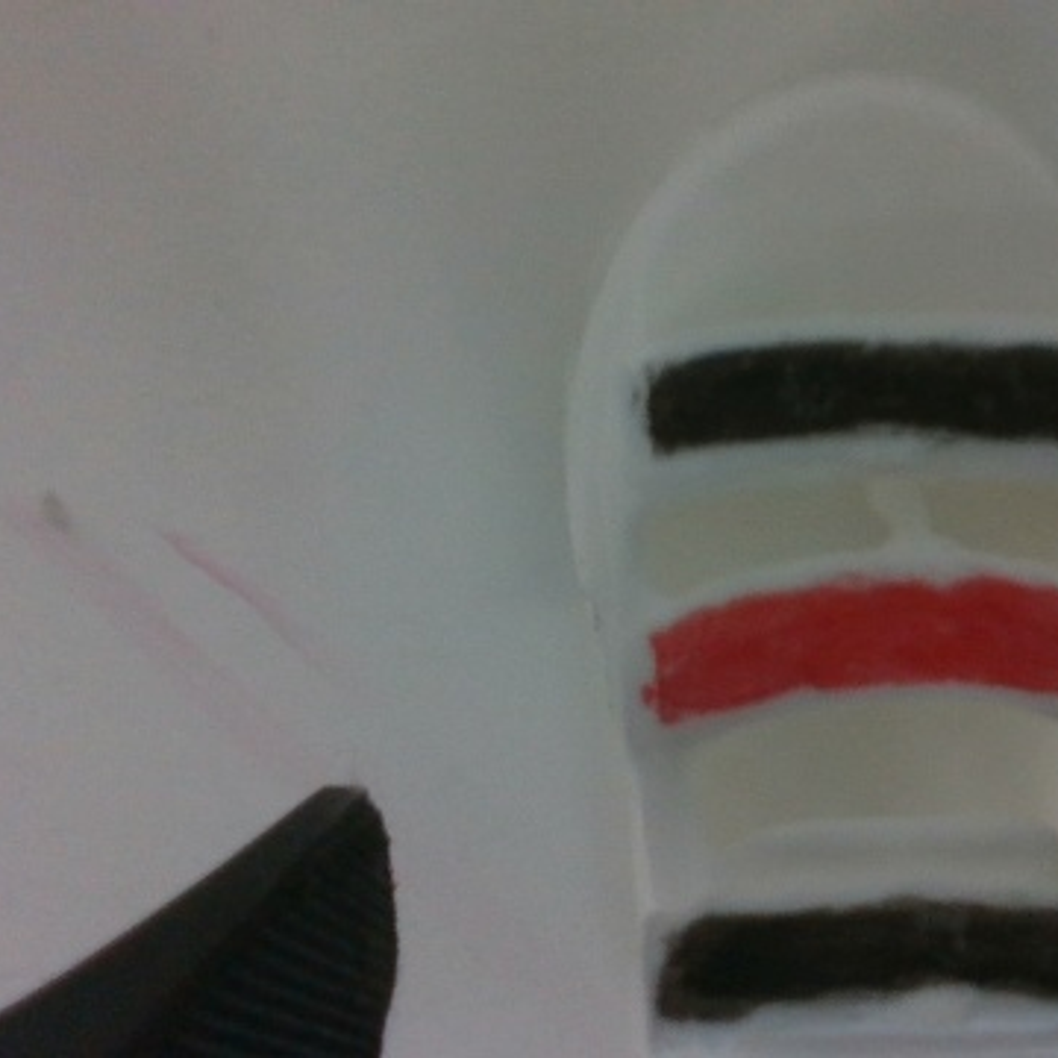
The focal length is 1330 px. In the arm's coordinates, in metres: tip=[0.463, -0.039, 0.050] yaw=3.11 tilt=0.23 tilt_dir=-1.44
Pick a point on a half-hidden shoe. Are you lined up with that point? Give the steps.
Half-hidden shoe: pixel (859, 559)
Going straight down, the gripper lands at: (799, 857)
Offset right in the image: about 0.005 m
Offset up in the image: about 0.028 m
Image right, in the arm's axes = (cos(yaw), sin(yaw)) = (cos(3.11), sin(3.11)) = (-1.000, 0.032)
Image up, in the arm's axes = (-sin(yaw), cos(yaw)) = (-0.032, -1.000)
Move = offset right * image right + offset up * image up = 0.005 * (-1.000, 0.032) + 0.028 * (-0.032, -1.000) = (-0.006, -0.028) m
Goal = tip + move = (0.463, -0.039) + (-0.006, -0.028) = (0.457, -0.067) m
Length of the move = sqrt((-0.006)^2 + (-0.028)^2) = 0.029 m
Lined up (within 0.02 m)? 0.029 >= 0.02, so no
